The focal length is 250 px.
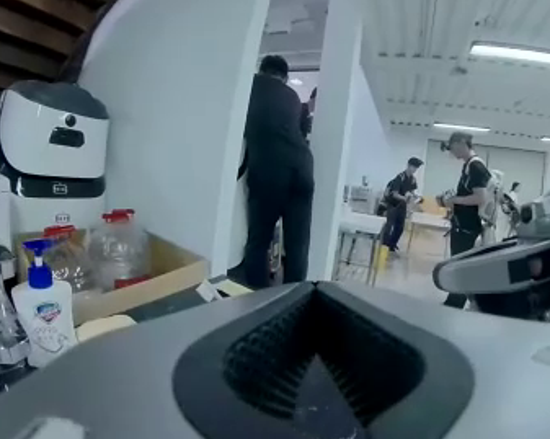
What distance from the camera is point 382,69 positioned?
2756 mm

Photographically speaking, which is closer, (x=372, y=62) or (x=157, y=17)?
(x=157, y=17)

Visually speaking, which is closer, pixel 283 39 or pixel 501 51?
pixel 501 51

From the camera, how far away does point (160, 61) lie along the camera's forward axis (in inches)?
41.73

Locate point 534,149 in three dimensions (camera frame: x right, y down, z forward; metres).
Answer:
(5.018, -1.109, 3.096)

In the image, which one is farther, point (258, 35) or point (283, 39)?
point (283, 39)

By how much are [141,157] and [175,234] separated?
1.425ft

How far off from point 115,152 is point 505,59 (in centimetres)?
396.2

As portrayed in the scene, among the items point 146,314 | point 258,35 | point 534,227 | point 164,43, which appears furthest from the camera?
point 164,43

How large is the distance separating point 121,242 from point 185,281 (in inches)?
13.99

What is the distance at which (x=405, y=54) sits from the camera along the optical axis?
2.484m

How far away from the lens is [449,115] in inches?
136.99

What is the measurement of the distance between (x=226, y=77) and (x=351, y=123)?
101.9 cm

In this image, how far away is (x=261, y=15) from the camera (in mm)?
833

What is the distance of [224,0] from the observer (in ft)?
2.789

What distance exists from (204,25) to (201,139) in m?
0.557

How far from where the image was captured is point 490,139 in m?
3.520

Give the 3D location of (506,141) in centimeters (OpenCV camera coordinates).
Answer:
(447.9, -132.5, 335.6)

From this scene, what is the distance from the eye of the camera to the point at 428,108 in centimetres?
363.3

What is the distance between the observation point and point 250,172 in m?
1.385

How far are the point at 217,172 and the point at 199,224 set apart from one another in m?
0.224

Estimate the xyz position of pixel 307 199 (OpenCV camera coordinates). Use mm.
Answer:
(181, -108, 1380)

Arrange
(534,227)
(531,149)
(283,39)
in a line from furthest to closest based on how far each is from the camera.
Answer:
1. (283,39)
2. (531,149)
3. (534,227)
